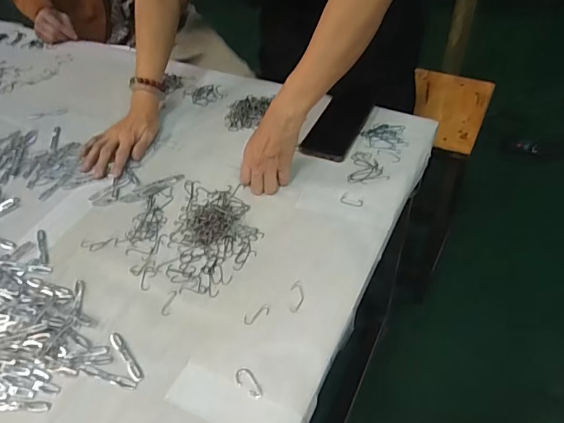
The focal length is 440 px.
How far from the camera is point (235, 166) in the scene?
72.6 centimetres

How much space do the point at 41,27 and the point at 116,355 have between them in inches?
35.24

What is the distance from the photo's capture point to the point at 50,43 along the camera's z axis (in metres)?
1.075

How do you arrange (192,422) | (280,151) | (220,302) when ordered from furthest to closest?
1. (280,151)
2. (220,302)
3. (192,422)

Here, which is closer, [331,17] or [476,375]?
[331,17]

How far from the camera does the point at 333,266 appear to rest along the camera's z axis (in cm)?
56.8

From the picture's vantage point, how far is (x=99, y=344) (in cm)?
53.0

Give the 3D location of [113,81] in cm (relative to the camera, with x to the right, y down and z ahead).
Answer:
(-34.9, -27.1, 93.7)

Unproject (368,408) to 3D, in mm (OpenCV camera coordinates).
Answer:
(246, 563, 1263)

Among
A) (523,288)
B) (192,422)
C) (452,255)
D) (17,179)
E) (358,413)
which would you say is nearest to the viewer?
(192,422)

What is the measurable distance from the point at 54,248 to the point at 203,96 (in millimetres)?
403

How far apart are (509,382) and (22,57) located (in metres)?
1.610

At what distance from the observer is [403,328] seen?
136.3cm

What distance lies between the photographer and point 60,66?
3.309 feet

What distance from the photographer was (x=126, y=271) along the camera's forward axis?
59.8 cm

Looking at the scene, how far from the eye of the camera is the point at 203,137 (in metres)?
0.789

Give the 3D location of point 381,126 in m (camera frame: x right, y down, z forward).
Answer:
(0.174, -0.147, 0.769)

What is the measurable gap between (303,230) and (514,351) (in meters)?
1.127

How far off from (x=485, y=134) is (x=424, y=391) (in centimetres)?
137.9

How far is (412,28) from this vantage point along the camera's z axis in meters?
0.808

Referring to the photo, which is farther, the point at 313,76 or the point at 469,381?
the point at 469,381

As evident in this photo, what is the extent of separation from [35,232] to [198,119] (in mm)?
330

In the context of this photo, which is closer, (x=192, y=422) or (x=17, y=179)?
(x=192, y=422)
